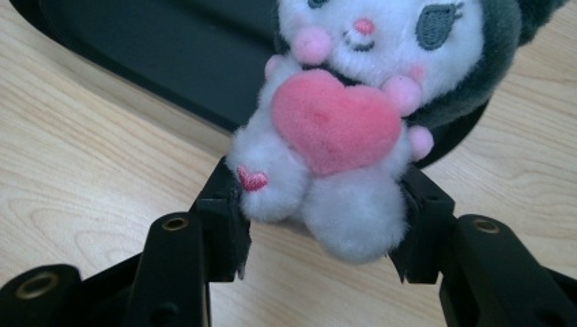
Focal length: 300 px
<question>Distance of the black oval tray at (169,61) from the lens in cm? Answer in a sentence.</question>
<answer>It's about 18.6 centimetres away.</answer>
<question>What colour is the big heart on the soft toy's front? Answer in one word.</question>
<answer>Pink</answer>
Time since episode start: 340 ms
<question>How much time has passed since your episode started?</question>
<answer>340 ms have passed since the episode started.</answer>
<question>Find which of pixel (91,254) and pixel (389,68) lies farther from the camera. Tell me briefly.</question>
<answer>Looks like pixel (91,254).</answer>
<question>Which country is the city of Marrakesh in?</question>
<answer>Morocco</answer>
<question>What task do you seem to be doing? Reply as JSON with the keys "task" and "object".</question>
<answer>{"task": "picking up or placing a soft toy at a tray", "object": "plush toy"}</answer>
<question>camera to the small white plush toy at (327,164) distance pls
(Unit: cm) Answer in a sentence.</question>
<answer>The small white plush toy at (327,164) sits about 5.8 centimetres away.</answer>
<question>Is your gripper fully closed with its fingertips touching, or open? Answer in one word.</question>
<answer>Open</answer>
